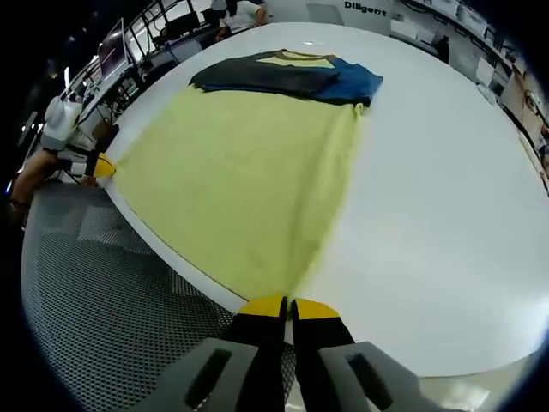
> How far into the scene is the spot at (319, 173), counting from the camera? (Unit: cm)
15.8
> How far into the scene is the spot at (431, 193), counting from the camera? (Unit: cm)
14.0
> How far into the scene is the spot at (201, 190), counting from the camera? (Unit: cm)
16.7
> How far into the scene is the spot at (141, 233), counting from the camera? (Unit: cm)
15.9
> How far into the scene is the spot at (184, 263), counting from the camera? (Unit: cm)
14.3
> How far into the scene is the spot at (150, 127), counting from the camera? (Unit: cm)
24.0
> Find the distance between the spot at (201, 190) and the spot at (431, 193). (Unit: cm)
23.6
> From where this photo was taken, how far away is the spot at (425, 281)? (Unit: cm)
11.3
